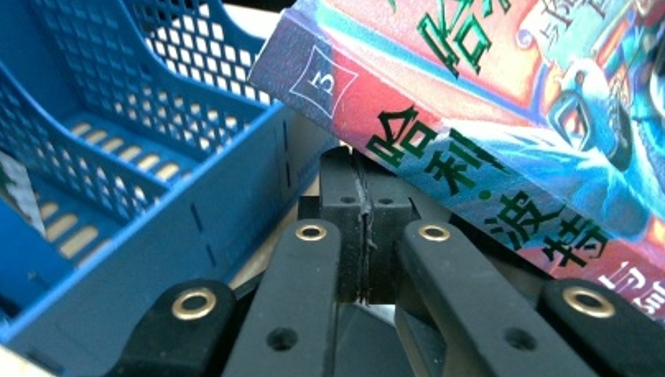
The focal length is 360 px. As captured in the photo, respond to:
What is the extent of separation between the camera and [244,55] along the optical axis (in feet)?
1.08

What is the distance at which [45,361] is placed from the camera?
0.442ft

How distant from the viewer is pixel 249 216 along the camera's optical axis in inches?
9.19

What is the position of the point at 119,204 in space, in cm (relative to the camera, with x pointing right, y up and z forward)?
(-14.2, -1.1, 23.4)

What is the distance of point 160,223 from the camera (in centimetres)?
16.3

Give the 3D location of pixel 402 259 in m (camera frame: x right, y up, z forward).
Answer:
(0.015, -0.016, 0.079)

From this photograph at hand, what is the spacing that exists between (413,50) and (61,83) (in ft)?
1.22

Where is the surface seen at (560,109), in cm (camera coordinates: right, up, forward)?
(7.5, 2.6, 11.9)

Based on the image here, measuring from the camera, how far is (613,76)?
0.13 metres

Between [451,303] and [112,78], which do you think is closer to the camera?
[451,303]

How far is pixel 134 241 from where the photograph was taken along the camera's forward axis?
0.501 feet

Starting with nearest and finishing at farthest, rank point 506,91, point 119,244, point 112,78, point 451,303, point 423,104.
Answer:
point 451,303 → point 423,104 → point 506,91 → point 119,244 → point 112,78

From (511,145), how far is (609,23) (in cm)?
7.8

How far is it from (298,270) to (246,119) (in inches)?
7.83

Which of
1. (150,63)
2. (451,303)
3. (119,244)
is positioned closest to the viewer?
(451,303)

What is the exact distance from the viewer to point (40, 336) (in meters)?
0.13

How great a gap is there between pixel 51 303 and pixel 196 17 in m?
0.28

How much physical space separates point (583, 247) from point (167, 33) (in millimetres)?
386

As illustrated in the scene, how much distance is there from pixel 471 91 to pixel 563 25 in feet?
0.18

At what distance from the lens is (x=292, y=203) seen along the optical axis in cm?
28.8

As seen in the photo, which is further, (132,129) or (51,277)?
(132,129)

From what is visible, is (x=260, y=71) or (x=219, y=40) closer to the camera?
(x=260, y=71)

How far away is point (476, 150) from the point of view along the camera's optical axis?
0.301 feet
